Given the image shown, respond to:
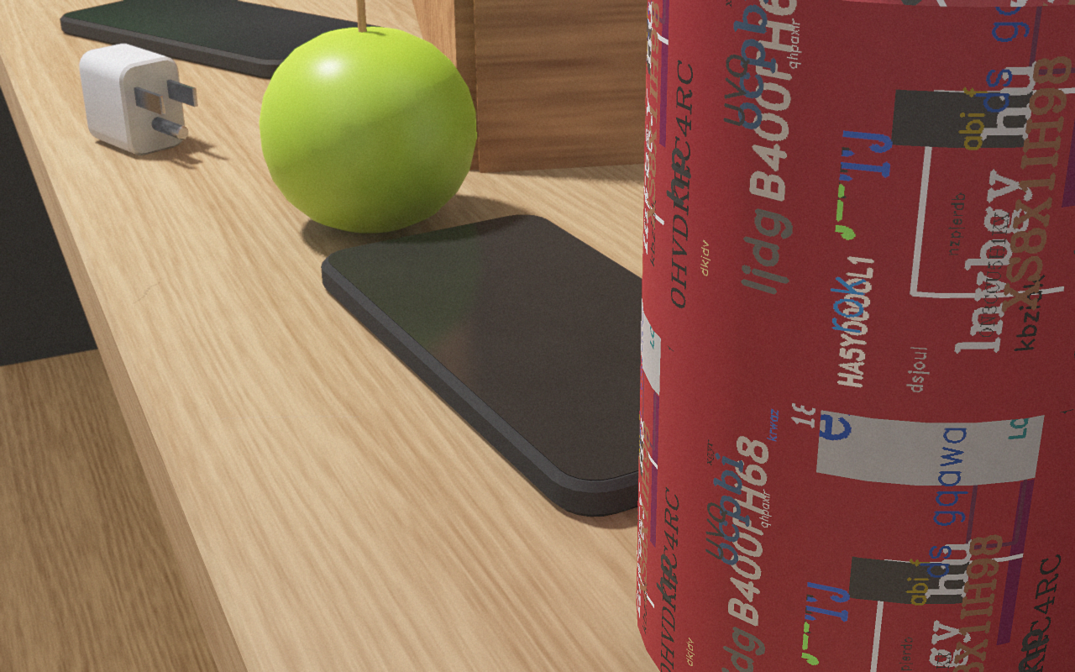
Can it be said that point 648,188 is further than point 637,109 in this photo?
No

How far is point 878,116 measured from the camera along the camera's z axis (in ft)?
0.566

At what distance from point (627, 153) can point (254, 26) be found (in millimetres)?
233

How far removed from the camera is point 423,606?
26.1 cm

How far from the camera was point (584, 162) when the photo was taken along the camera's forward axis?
0.483 metres

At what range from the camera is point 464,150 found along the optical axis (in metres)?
0.415

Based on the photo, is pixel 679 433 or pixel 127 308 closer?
pixel 679 433

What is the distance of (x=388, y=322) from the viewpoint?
354 mm

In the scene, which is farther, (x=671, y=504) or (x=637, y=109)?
(x=637, y=109)

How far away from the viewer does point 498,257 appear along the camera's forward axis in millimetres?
390

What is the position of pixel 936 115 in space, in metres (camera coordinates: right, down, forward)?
(0.047, -0.026, 0.171)

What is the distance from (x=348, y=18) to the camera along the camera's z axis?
689 millimetres

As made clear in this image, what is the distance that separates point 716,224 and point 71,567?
1514 mm

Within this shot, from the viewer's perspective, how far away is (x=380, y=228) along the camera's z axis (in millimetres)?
417

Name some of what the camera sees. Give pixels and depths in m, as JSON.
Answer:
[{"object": "charger", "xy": [134, 98], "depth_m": 0.492}]

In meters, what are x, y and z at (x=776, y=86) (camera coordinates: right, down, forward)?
(0.029, -0.031, 0.178)

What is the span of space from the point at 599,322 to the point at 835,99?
0.592ft

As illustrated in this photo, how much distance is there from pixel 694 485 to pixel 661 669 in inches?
1.53
